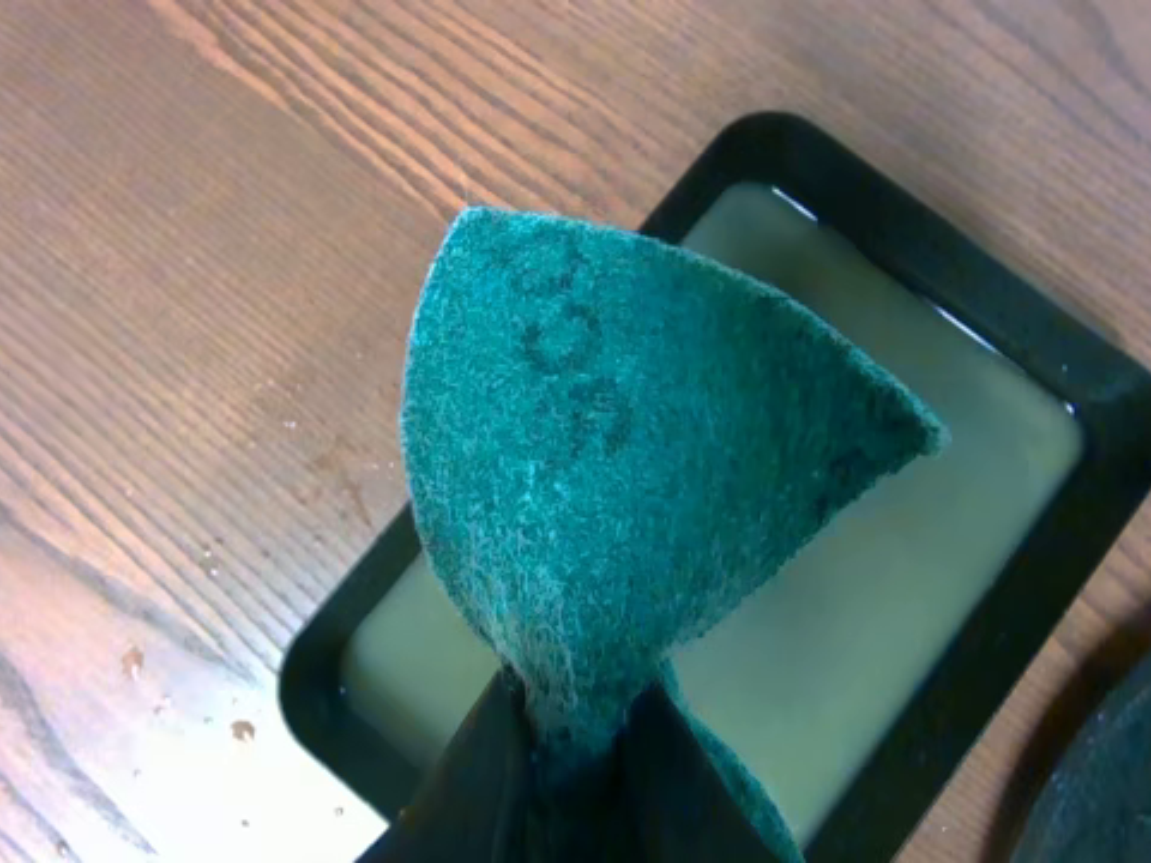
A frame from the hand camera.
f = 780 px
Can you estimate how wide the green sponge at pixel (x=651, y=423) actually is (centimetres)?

4.9

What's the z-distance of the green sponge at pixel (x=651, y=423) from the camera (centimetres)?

8.4

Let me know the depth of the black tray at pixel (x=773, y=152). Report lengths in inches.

11.9

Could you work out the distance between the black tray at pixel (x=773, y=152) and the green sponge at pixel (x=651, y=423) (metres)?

0.254

